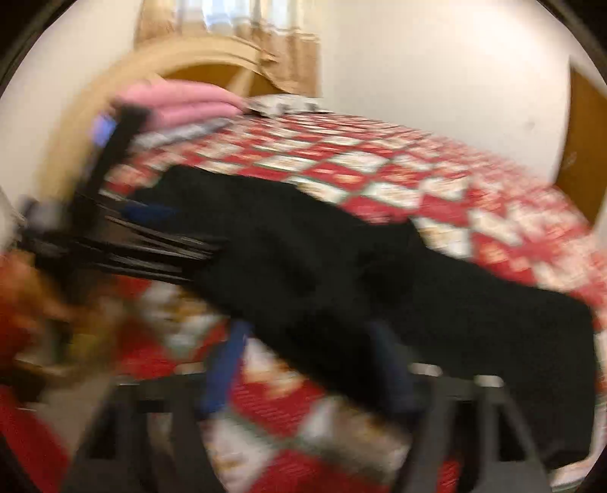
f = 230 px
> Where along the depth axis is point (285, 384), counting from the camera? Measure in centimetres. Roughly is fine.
12 centimetres.
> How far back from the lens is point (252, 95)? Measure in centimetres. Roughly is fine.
118 centimetres.
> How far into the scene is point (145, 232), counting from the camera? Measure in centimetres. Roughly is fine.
13 centimetres.
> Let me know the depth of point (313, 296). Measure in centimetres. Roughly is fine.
15 centimetres.
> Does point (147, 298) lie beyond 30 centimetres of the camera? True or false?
False.
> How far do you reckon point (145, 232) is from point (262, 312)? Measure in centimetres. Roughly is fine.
10 centimetres.
